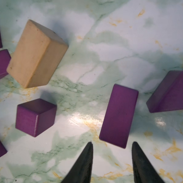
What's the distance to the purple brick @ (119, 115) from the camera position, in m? 0.108 m
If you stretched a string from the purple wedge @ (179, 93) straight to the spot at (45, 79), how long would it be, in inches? 5.6 in
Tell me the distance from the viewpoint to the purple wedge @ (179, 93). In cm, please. 7.3 cm
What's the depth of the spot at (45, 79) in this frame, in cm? 13.7 cm
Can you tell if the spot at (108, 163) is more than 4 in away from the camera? yes
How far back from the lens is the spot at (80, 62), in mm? 129 mm
